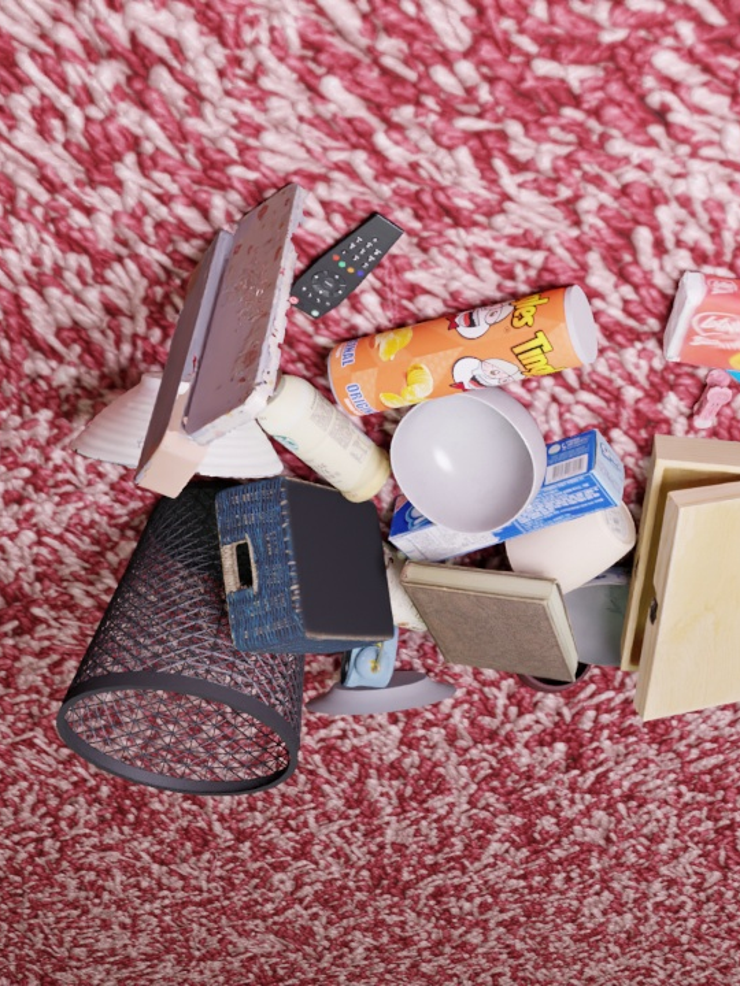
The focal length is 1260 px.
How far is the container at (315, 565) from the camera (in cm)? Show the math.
Edge pixels: (221, 564), (385, 564)
True span across the view: about 14.9 cm
Apparent span = 385 - 221 = 164 px
Distance from the camera = focal length * true span / apparent span = 1260 * 14.9 / 164 = 114.5 cm
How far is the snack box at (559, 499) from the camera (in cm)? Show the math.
Edge pixels: (389, 536), (621, 464)
True span across the view: about 22.6 cm
Apparent span = sqrt((621 - 389)^2 + (536 - 464)^2) = 243 px
Distance from the camera = focal length * true span / apparent span = 1260 * 22.6 / 243 = 117.2 cm
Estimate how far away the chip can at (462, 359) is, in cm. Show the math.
Edge pixels: (330, 387), (595, 322)
True span across the view: about 22.0 cm
Apparent span = sqrt((595 - 330)^2 + (387 - 322)^2) = 273 px
Distance from the camera = focal length * true span / apparent span = 1260 * 22.0 / 273 = 101.5 cm
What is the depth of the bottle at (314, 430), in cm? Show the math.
Edge pixels: (272, 395), (384, 486)
True span across the view: about 12.7 cm
Apparent span = sqrt((384 - 272)^2 + (486 - 395)^2) = 144 px
Distance from the camera = focal length * true span / apparent span = 1260 * 12.7 / 144 = 111.1 cm
